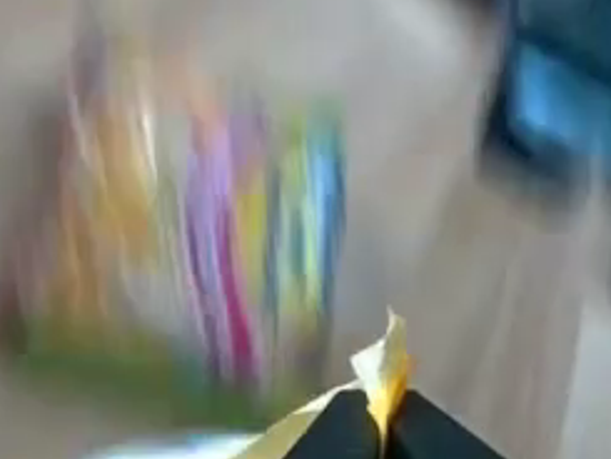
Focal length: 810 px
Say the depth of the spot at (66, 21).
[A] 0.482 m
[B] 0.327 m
[B]
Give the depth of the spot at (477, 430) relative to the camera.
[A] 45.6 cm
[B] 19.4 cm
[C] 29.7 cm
[C]
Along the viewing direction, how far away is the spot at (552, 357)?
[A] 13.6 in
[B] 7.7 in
[A]
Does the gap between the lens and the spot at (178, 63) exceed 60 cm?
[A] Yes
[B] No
[B]
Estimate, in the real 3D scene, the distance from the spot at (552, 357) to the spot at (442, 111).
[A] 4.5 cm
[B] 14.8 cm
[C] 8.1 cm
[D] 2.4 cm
[B]
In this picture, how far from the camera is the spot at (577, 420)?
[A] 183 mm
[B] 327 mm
[B]
